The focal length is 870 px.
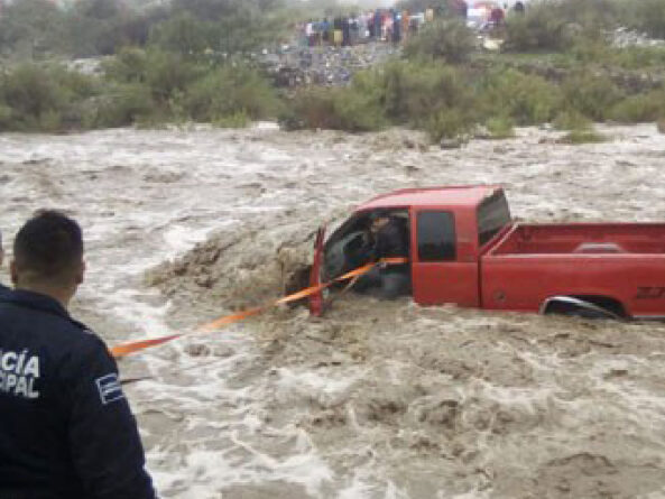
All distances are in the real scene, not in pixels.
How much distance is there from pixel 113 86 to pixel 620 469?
24058mm

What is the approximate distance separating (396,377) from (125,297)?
4.37 meters

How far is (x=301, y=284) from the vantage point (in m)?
9.28

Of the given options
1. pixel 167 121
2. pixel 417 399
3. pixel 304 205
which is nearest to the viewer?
pixel 417 399

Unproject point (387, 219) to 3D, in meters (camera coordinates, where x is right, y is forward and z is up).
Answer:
(0.51, 8.06, 0.28)

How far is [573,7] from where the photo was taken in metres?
37.0

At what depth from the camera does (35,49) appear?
42876 millimetres

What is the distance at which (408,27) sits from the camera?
35.2 m

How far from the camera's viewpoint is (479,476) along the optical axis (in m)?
5.72

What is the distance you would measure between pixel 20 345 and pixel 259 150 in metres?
18.0

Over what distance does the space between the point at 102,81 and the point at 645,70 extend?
1723 centimetres

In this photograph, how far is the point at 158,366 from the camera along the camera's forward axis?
8.16 m

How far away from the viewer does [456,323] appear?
25.6ft

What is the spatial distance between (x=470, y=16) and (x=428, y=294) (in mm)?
32937

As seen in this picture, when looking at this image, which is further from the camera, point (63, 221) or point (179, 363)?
point (179, 363)

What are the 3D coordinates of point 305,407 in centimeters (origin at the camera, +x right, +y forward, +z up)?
(-21, 692, -125)

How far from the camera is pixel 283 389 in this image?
23.9ft

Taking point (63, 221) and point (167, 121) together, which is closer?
point (63, 221)

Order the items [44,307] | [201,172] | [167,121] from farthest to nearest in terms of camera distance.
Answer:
[167,121] > [201,172] > [44,307]

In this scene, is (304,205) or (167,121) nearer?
(304,205)

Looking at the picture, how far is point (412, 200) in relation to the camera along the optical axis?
26.4ft

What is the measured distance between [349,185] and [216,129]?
8.43 metres

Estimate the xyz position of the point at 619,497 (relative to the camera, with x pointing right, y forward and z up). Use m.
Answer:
(1.76, 5.31, -1.52)
